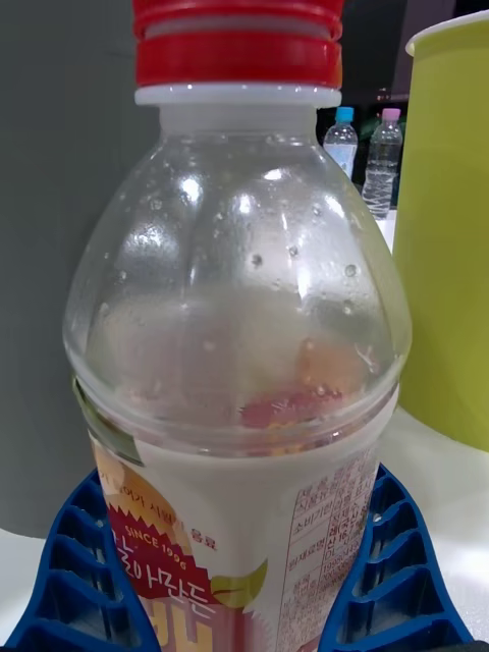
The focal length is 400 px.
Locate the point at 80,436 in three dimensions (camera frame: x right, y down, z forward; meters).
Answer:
(-0.063, 0.042, 0.154)

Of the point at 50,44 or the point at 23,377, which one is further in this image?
the point at 23,377

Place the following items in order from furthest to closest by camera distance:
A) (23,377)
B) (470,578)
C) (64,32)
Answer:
(470,578) > (23,377) > (64,32)

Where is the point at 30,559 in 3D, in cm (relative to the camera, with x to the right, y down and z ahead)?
(-9.9, 10.7, 18.4)

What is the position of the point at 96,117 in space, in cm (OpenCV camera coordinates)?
(-3.8, -5.4, 10.2)

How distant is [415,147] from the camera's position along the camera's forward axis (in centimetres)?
23.0

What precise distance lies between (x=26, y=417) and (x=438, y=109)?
0.238 meters

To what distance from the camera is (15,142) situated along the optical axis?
98 mm

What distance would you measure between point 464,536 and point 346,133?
0.719m

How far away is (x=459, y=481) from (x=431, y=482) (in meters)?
0.018

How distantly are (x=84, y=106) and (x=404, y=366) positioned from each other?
251 mm

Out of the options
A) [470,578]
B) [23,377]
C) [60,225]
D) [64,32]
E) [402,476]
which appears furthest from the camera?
[402,476]

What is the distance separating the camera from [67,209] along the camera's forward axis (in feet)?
0.361

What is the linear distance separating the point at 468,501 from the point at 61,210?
24.6 centimetres

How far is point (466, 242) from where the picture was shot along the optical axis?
21.0 cm

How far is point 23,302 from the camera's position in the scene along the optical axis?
0.120 meters

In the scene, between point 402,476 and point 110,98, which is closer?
point 110,98

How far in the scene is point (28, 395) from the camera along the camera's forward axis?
139mm

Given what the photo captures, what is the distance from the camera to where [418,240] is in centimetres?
24.0

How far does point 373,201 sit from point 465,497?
717mm

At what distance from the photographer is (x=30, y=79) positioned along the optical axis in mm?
93

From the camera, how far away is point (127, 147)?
0.108 metres
